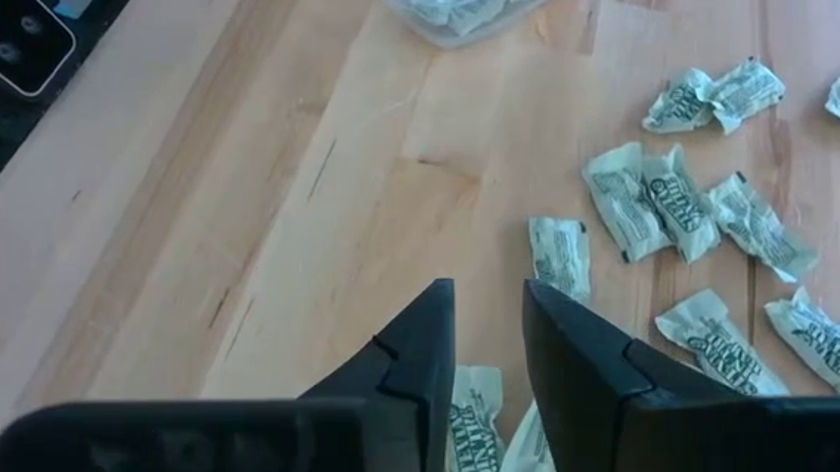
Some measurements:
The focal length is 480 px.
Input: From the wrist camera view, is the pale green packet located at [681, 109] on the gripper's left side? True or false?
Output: false
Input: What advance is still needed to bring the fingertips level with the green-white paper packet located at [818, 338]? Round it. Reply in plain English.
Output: Close to 8 cm.
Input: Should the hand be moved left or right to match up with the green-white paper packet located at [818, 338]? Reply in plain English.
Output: My answer: right.
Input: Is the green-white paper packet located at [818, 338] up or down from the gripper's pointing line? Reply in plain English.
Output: You'd move down.
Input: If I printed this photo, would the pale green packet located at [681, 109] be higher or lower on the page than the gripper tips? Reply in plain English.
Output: In the photo, the pale green packet located at [681, 109] appears higher than the gripper tips.
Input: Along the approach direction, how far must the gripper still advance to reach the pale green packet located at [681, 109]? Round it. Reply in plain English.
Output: Estimated 16 cm.
